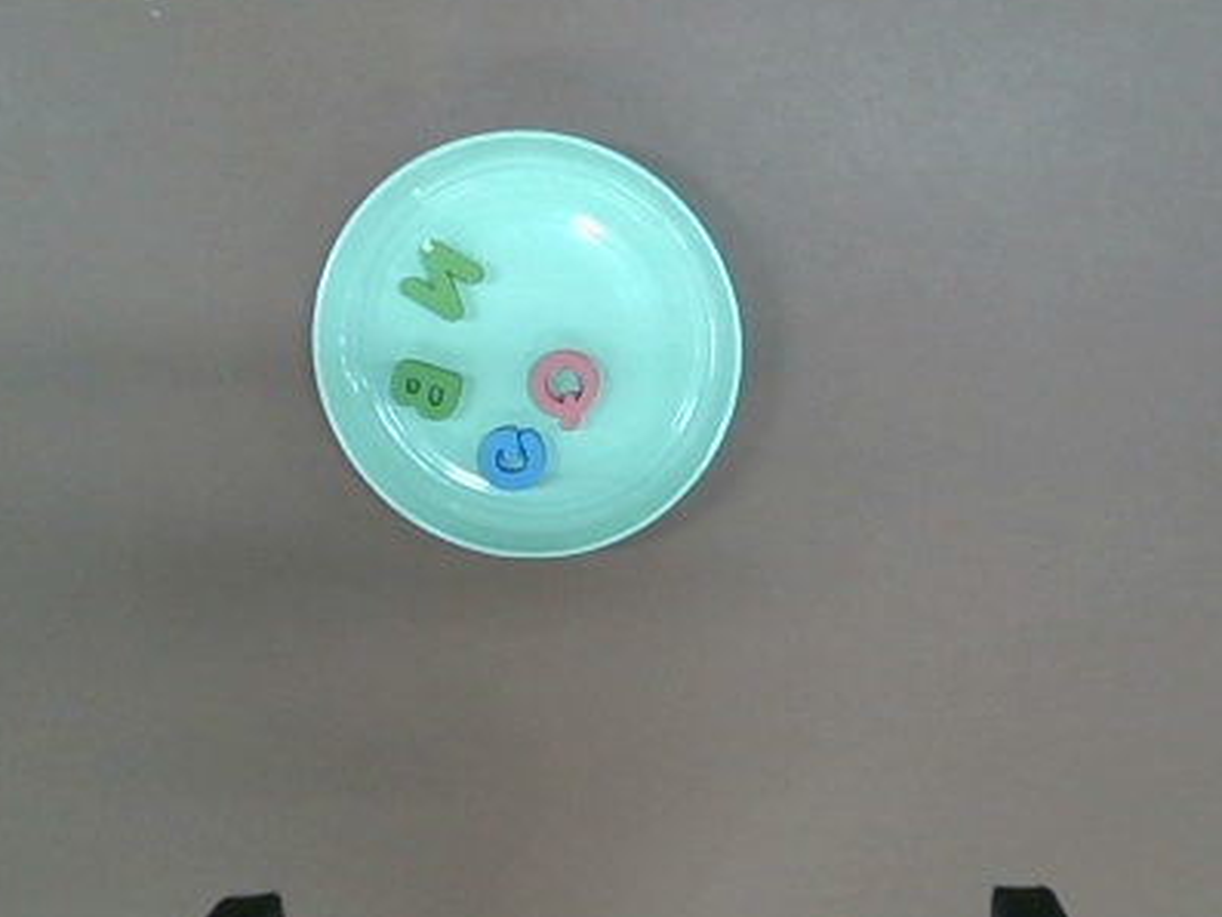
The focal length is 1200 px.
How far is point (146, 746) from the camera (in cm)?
62.0
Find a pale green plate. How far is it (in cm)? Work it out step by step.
Location: (521, 309)
Opposite edges: (315, 344), (740, 344)
Size in pixels = 740 − 315 = 425 px
True size ≈ 19.7 cm
Distance = focal length × true size ÷ size in pixels = 1200 × 19.7 ÷ 425 = 55.6 cm
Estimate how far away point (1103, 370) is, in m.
0.583
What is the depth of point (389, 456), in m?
0.574
